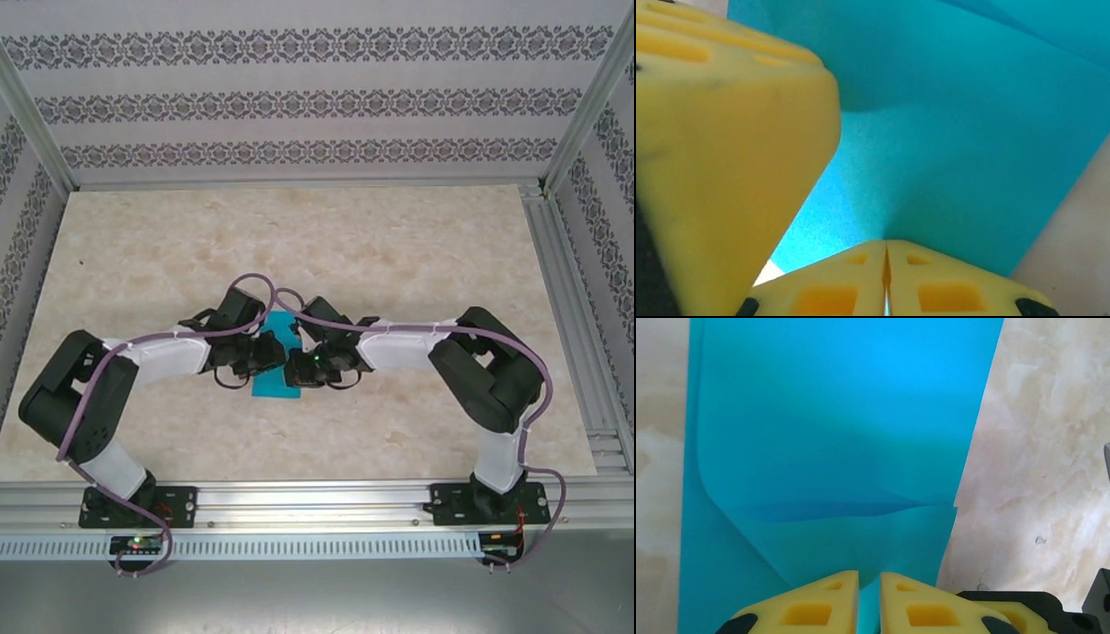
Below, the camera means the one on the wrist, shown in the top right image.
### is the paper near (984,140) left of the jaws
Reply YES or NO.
NO

